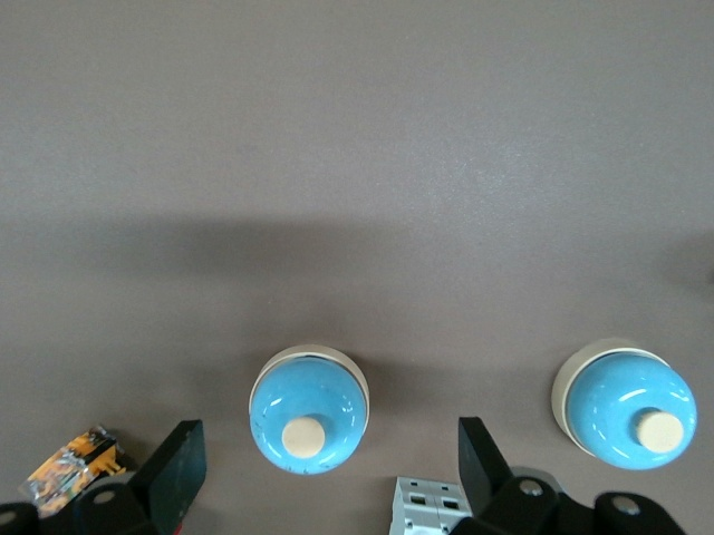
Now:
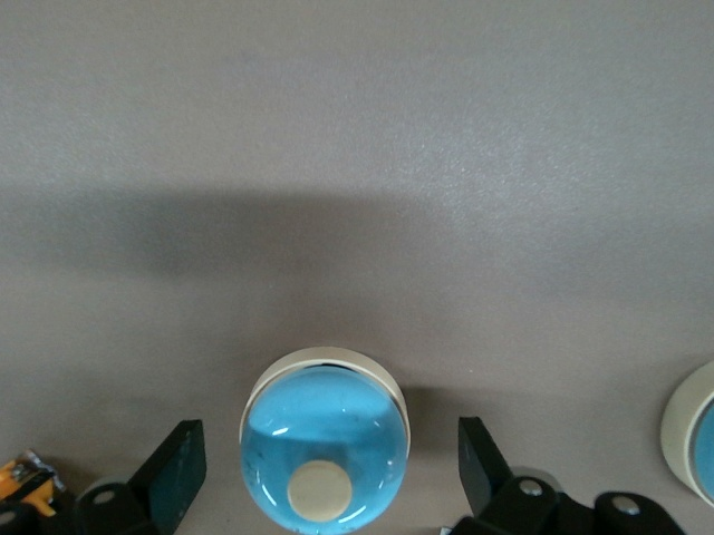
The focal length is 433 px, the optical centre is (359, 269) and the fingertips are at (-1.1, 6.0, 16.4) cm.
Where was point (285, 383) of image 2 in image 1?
[279, 370]
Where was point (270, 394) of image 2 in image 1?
[269, 377]
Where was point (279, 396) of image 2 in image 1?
[275, 378]
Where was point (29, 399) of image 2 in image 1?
[98, 387]
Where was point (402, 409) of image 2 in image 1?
[363, 387]
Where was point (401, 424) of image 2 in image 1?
[362, 397]
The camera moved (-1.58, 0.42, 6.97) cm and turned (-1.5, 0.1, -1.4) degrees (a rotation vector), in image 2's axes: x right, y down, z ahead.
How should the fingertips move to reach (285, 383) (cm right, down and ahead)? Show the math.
In image 1: (279, 370)
Lens distortion: small
Corrected for the turn = (279, 370) rotated by (1.5, -0.1, 1.4) degrees = (276, 356)
Disparity in y = 356 - 383 = -27 px
Pixels from centre = 356 - 269 = 87 px
Depth = (focal length × move down - pixels from centre × move ahead) / disparity = (433 × 0.42 - 87 × 6.97) / (-27) = (181.86 - 606.39) / (-27) = -424.53 / (-27) = 15.7 cm
Right of the camera = (x - centre x) × depth / focal length = (285 - 359) × 15.7 / 433 = -2.7 cm
Down from the camera = (y - centre y) × depth / focal length = (383 - 269) × 15.7 / 433 = 4.1 cm
From the fingertips = (right, down, depth) - fingertips = (-2.7, 4.1, 15.7) - (-1.1, 6.0, 16.4) = (-1.6, -1.9, -0.7) cm
Between the fingers? no
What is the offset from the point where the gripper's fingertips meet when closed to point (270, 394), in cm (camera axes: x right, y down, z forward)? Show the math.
In image 1: (269, 377)
Lens distortion: small
Corrected for the turn = (269, 377) rotated by (1.5, -0.1, 1.4) degrees = (266, 363)
Disparity in y = 363 - 394 = -31 px
Pixels from centre = 363 - 269 = 94 px
Depth = (focal length × move down - pixels from centre × move ahead) / disparity = (433 × 0.42 - 94 × 6.97) / (-31) = (181.86 - 655.18) / (-31) = -473.32 / (-31) = 15.3 cm
Right of the camera = (x - centre x) × depth / focal length = (270 - 359) × 15.3 / 433 = -3.1 cm
Down from the camera = (y - centre y) × depth / focal length = (394 - 269) × 15.3 / 433 = 4.4 cm
From the fingertips = (right, down, depth) - fingertips = (-3.1, 4.4, 15.3) - (-1.1, 6.0, 16.4) = (-2.0, -1.6, -1.1) cm
Between the fingers? maybe
